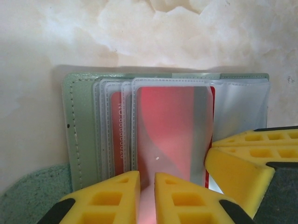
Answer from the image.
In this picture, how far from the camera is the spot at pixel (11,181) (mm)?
75 millimetres.

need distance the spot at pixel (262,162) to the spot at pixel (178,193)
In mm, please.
49 millimetres.

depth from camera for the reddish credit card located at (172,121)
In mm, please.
99 millimetres.

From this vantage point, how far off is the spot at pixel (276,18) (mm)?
161 millimetres.

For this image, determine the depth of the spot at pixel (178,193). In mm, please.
70 millimetres.

